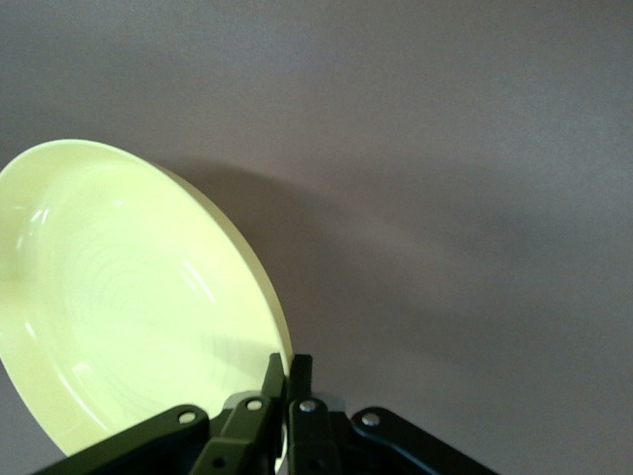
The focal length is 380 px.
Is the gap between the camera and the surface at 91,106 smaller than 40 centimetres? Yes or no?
Yes.
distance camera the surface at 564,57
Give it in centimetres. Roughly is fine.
21 centimetres.
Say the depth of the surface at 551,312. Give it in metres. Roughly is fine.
0.27 metres.
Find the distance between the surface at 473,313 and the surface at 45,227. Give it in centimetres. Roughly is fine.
26 centimetres.
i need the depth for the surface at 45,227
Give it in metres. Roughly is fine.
0.19 metres.
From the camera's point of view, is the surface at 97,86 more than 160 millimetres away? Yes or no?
Yes.
